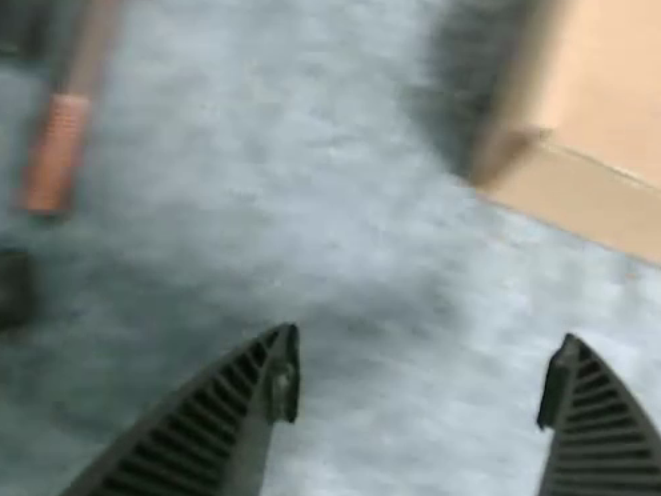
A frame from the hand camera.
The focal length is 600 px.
[INFO] greater camera distance (the surface at column 649, row 184, the surface at column 540, row 211): The surface at column 540, row 211.
[INFO] the surface at column 247, row 80 distance to camera: 164 millimetres.
[INFO] distance camera to the surface at column 365, row 174: 161 millimetres.
[INFO] distance from camera to the surface at column 576, row 470: 88 millimetres.
[INFO] the surface at column 31, row 442–the surface at column 365, row 174 distance: 103 millimetres.
[INFO] the surface at column 31, row 442 camera distance: 140 millimetres.
[INFO] distance from the surface at column 540, row 211 to the surface at column 649, row 184: 34 millimetres.
[INFO] camera depth of the surface at column 199, row 199: 156 millimetres.
